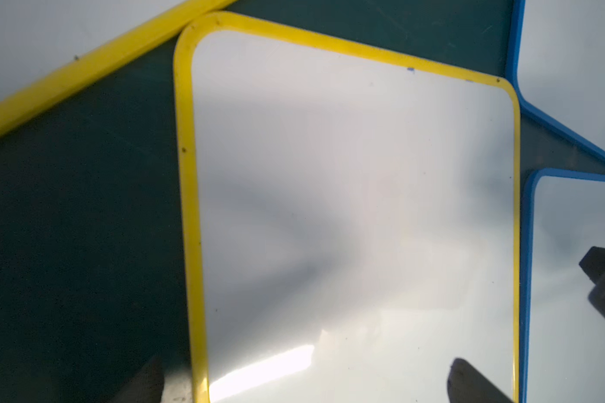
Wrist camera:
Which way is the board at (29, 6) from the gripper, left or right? Should be left.
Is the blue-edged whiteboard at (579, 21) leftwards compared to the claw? no
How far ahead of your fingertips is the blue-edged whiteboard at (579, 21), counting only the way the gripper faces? 202 millimeters more.
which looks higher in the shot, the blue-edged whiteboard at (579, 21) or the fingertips In the shot, the blue-edged whiteboard at (579, 21) appears higher than the fingertips.
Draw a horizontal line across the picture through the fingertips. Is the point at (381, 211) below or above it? In the picture, the point at (381, 211) is above the fingertips.
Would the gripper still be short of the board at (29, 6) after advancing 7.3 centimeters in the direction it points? no
